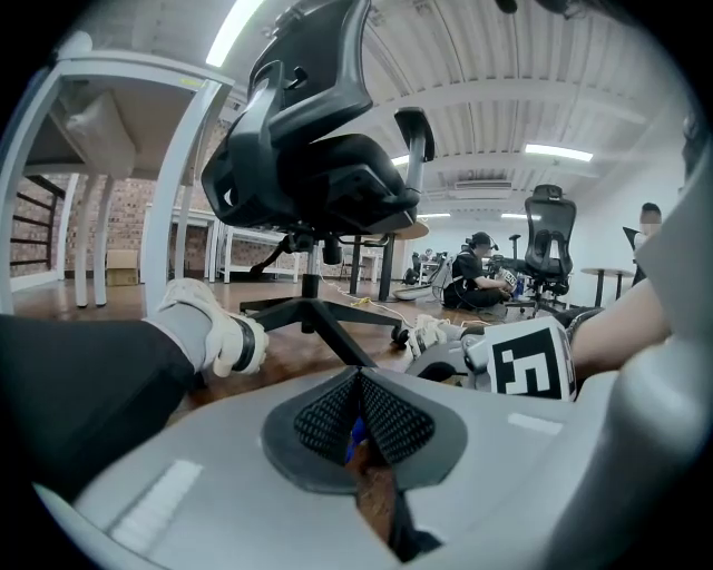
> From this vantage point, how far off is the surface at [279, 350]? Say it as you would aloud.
nineteen inches
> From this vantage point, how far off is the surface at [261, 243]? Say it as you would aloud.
ninety-five inches
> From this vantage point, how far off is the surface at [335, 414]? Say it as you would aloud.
three inches
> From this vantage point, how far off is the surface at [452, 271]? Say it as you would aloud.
fifty-eight inches
